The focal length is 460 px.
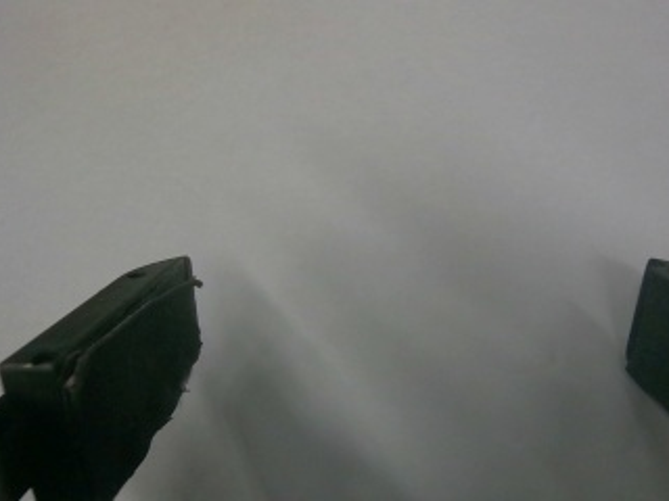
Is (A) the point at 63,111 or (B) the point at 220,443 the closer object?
(B) the point at 220,443

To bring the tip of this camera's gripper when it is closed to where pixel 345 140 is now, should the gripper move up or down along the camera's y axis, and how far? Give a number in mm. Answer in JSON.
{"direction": "up", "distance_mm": 40}

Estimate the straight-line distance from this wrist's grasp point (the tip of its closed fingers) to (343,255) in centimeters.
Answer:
1.7

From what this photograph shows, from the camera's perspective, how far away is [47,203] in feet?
0.471

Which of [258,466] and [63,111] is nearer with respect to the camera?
[258,466]

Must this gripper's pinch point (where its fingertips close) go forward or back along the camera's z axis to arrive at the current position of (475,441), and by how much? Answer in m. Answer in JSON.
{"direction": "back", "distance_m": 0.018}

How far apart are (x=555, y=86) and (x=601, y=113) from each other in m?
0.017

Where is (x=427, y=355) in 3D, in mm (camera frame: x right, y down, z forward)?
(22, 24, 103)

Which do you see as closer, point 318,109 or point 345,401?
point 345,401

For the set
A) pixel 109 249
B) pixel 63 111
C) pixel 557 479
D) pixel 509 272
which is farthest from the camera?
pixel 63 111

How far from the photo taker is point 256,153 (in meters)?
0.141

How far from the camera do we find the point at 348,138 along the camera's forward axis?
13.8 centimetres

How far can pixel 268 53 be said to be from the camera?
16.3 cm

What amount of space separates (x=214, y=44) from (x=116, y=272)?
0.305 feet

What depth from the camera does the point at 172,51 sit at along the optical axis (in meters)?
0.171

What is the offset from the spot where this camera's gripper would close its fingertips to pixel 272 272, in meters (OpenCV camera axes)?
(-0.032, -0.001, 0.008)

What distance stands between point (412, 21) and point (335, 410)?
13.4 centimetres

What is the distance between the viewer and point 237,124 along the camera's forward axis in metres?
0.148

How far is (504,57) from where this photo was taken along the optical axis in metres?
0.145

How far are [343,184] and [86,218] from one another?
0.251ft

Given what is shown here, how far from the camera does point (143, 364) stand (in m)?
0.072

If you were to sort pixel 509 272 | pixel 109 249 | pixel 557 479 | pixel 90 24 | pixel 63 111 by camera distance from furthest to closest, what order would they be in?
pixel 90 24, pixel 63 111, pixel 109 249, pixel 509 272, pixel 557 479

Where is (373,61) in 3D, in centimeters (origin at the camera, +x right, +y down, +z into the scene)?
(1.3, -6.4, 15.3)

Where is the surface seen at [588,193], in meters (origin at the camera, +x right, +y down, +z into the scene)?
(0.068, -0.015, 0.117)

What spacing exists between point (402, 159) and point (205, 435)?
0.288ft

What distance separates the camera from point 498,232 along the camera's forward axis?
115 mm

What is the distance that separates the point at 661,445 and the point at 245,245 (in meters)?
0.106
